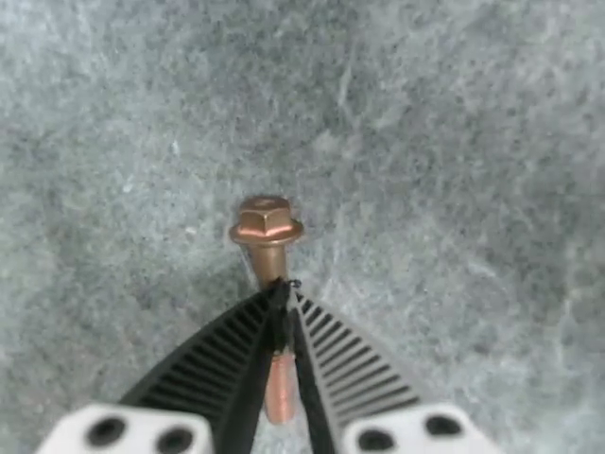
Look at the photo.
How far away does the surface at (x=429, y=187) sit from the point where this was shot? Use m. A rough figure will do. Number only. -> 0.12
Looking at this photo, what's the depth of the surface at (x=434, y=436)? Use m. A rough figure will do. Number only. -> 0.07
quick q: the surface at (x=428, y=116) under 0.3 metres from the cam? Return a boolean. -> True
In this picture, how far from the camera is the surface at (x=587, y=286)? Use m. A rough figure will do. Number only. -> 0.12
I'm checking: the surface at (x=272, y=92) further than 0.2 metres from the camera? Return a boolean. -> False
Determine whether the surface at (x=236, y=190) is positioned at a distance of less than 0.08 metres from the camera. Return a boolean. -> False
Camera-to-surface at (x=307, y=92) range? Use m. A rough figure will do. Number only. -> 0.12
